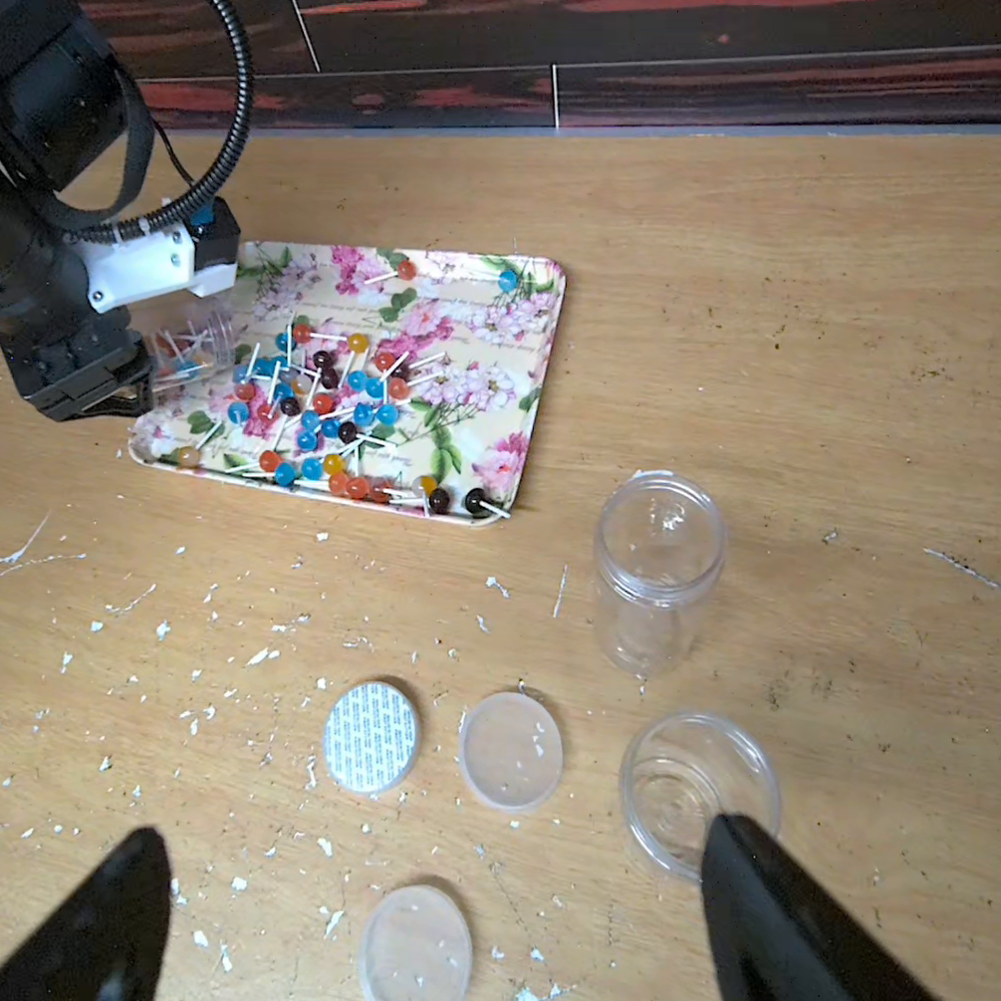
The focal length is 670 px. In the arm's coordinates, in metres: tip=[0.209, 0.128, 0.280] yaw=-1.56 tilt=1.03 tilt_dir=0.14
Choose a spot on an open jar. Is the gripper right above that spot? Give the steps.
Open jar: pixel (687, 765)
Going straight down, the gripper lands at: (541, 904)
Error right in the picture ≈ 0.078 m
Error up in the picture ≈ 0.057 m
Picture right, in the arm's axes = (cos(yaw), sin(yaw)) = (cos(-1.56), sin(-1.56)) = (0.011, -1.000)
Picture up, in the arm's axes = (-sin(yaw), cos(yaw)) = (1.000, 0.011)
Move = error right × picture right + error up × picture up = 0.078 × (0.011, -1.000) + 0.057 × (1.000, 0.011) = (0.058, -0.077) m
Target = tip + move = (0.209, 0.128) + (0.058, -0.077) = (0.267, 0.051) m
Distance to move = √(0.058² + (-0.077)²) = 0.096 m
Lined up (within 0.02 m)? 0.096 ≥ 0.02, so no
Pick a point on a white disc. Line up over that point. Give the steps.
White disc: pixel (374, 735)
Going straight down, the gripper lands at: (541, 904)
Error right in the picture ≈ -0.086 m
Error up in the picture ≈ 0.075 m
Picture right, in the arm's axes = (cos(yaw), sin(yaw)) = (cos(-1.56), sin(-1.56)) = (0.011, -1.000)
Picture up, in the arm's axes = (-sin(yaw), cos(yaw)) = (1.000, 0.011)
Move = error right × picture right + error up × picture up = -0.086 × (0.011, -1.000) + 0.075 × (1.000, 0.011) = (0.074, 0.087) m
Target = tip + move = (0.209, 0.128) + (0.074, 0.087) = (0.283, 0.215) m
Distance to move = √(0.074² + 0.087²) = 0.114 m
Lined up already (within 0.02 m)? 0.114 ≥ 0.02, so no
